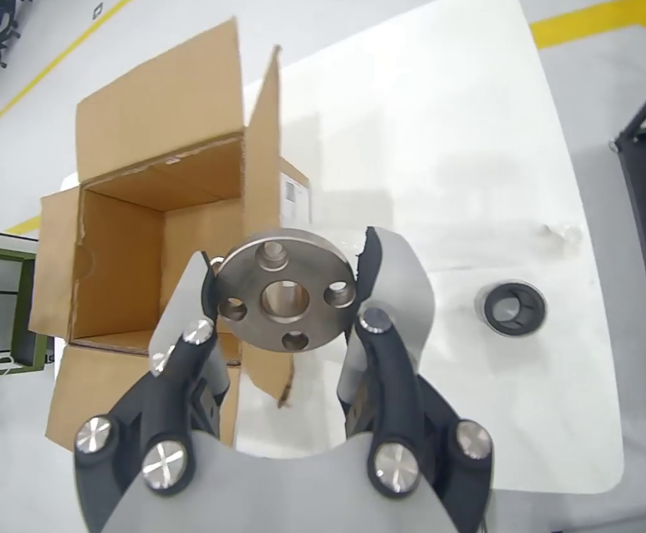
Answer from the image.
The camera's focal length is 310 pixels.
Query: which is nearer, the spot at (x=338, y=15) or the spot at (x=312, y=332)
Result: the spot at (x=312, y=332)
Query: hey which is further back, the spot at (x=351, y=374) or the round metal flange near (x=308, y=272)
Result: the round metal flange near (x=308, y=272)
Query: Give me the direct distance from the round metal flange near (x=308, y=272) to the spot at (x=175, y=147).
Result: approximately 299 millimetres
